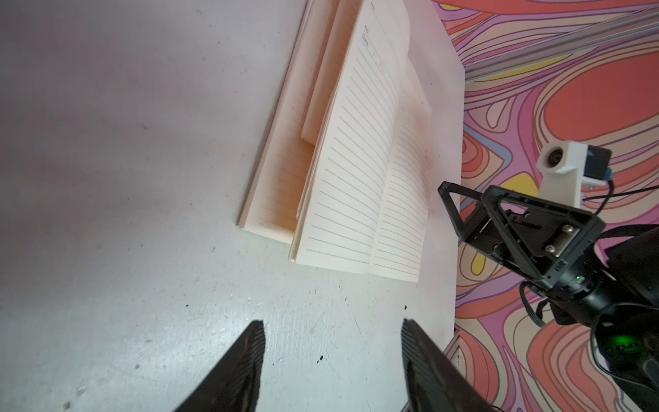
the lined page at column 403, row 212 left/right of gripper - right
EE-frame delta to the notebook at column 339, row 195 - right: 0.7 centimetres, then up: 1.1 centimetres, then forward: 10.2 centimetres
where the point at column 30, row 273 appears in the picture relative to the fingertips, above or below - above
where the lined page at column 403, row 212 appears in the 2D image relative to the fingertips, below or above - above
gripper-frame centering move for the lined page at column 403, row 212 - right: 11.3 centimetres, then down: 8.6 centimetres
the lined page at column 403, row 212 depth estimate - 35.8 centimetres
